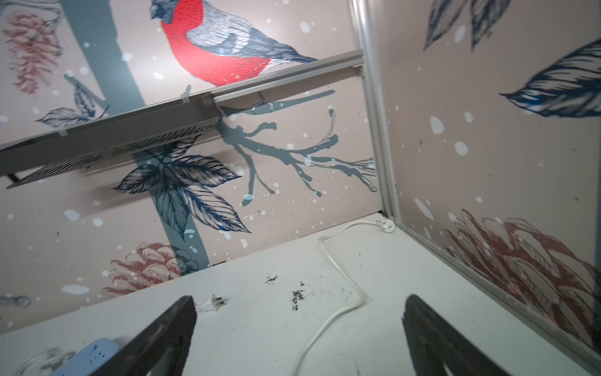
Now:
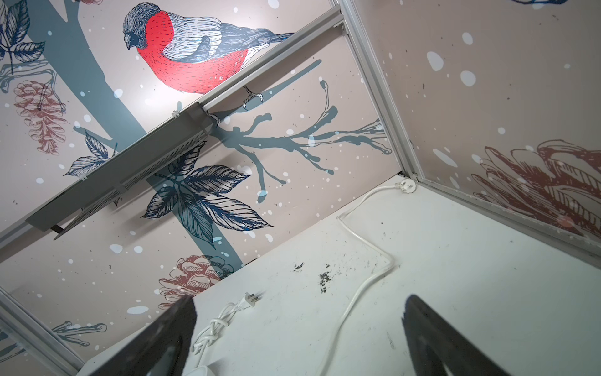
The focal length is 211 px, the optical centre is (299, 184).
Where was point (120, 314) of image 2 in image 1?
[52, 291]
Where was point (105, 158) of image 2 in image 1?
[91, 116]
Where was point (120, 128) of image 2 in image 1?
[117, 92]
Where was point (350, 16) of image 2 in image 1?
[369, 62]
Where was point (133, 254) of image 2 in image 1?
[90, 226]
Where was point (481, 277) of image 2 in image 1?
hidden
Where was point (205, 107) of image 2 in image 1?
[215, 99]
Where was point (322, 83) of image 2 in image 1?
[331, 111]
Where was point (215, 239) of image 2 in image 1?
[187, 231]
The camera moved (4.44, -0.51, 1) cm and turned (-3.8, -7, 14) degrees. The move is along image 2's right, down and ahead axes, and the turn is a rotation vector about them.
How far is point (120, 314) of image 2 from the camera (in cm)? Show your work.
Same point in image 1: (52, 291)
Lens distortion: small, but non-square pixels can throw off triangulation
Depth: about 67.1 cm
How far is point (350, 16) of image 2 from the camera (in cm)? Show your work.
Same point in image 1: (369, 62)
Lens distortion: small, but non-square pixels can throw off triangulation
Depth: about 48.4 cm
